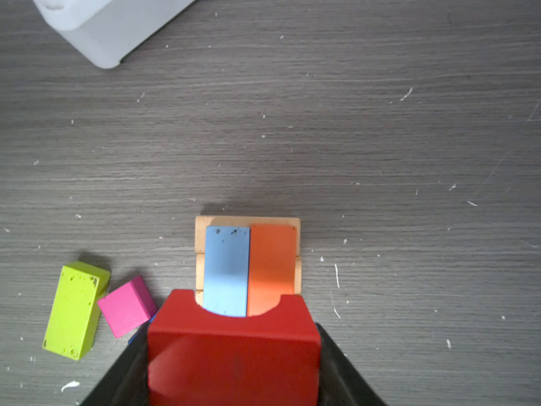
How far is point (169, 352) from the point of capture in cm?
7.1

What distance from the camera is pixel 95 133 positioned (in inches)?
6.36

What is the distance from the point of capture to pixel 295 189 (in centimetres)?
17.3

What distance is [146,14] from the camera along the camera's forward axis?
0.464ft

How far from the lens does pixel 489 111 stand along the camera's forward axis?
0.599ft

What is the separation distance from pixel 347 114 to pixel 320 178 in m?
0.05

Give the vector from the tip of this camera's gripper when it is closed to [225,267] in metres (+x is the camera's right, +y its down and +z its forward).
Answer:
(-0.016, -0.012, 0.050)

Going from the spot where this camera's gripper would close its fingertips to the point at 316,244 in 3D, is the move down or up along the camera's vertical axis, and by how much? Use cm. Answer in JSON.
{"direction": "up", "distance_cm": 2.2}

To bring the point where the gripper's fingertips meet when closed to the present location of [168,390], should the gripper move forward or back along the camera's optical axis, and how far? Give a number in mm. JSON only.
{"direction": "back", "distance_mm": 23}

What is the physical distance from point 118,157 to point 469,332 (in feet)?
0.95

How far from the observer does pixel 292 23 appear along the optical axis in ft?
0.57

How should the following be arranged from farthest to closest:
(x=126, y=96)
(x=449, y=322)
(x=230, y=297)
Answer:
(x=449, y=322) > (x=126, y=96) > (x=230, y=297)

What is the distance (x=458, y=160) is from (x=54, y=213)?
1.009 feet

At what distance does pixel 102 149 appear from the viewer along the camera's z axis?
0.532 ft

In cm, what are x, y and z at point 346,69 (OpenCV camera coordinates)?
(5.4, -9.2, 17.5)

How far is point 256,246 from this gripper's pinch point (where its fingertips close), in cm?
5.7

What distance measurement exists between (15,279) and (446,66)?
0.36 meters

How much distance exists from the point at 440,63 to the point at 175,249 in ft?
0.76

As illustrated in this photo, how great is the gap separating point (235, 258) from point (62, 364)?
170 millimetres

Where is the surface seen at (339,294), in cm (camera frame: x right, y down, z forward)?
(5.0, 6.4, 17.7)

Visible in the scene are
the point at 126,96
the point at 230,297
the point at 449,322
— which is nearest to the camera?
the point at 230,297

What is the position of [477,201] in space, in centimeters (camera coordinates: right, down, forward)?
(14.6, -0.1, 18.3)

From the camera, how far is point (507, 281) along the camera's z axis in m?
0.19

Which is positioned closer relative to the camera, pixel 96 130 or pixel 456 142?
pixel 96 130

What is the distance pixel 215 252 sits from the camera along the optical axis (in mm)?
142
